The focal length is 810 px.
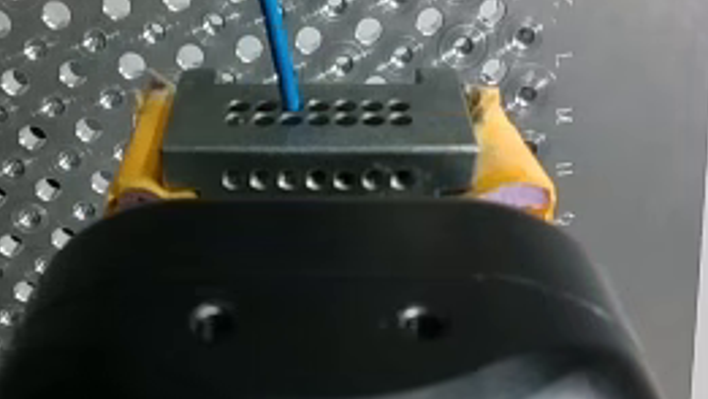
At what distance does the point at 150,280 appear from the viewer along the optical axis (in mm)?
69

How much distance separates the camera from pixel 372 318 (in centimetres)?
6.6

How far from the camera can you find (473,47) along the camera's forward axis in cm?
27.4

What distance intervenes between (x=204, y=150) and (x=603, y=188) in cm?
22.1

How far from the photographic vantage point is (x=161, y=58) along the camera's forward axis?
0.878 feet

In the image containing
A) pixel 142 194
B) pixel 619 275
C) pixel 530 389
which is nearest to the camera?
pixel 530 389

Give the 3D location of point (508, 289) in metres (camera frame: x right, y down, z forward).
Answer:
(0.013, 0.007, 0.070)

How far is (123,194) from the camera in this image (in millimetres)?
110

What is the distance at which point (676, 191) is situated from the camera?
303 mm

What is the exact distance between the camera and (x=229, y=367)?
0.061 m

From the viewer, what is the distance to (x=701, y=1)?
273 millimetres

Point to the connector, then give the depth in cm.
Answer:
(316,123), 11.7 cm

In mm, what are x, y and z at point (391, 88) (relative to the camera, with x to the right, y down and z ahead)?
(6, -17, 123)

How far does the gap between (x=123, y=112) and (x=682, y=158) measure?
197 mm

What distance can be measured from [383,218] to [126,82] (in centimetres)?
21.2

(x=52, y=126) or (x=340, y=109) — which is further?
(x=52, y=126)

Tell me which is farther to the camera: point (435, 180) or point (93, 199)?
point (93, 199)
